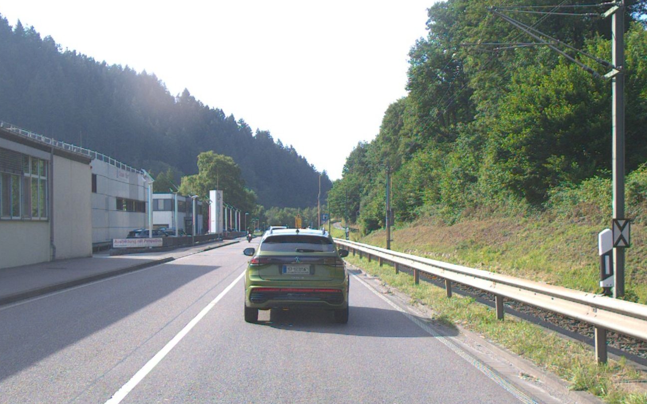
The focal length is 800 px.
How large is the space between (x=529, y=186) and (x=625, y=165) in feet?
17.2

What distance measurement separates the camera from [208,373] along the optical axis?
839 cm

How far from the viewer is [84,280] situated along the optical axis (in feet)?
70.2

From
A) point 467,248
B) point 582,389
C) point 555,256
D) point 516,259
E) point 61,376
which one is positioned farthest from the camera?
point 467,248

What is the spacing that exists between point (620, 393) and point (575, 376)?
100 cm

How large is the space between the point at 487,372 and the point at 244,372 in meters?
2.64

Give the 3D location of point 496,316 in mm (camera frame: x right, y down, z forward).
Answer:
(2685, 1705, 12488)

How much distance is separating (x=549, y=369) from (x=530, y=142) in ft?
125

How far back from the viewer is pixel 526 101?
4600 centimetres

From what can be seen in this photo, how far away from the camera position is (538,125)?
44.7m

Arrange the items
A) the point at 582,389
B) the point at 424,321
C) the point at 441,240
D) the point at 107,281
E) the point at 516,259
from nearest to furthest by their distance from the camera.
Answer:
the point at 582,389 < the point at 424,321 < the point at 107,281 < the point at 516,259 < the point at 441,240

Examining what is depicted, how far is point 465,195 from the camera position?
66194mm

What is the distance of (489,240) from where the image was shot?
46980 mm

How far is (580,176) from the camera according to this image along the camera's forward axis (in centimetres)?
4364

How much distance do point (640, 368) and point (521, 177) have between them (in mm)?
38441

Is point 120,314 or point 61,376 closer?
point 61,376

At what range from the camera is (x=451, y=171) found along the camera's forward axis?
67.7 meters

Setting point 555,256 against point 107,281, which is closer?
point 107,281

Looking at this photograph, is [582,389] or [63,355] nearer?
[582,389]

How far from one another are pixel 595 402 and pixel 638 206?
2871cm

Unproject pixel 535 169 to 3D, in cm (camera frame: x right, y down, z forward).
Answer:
(1187, -172, 4526)

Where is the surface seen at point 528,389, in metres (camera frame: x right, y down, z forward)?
(2.00, 1.74, 7.80)

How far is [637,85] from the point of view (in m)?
44.8
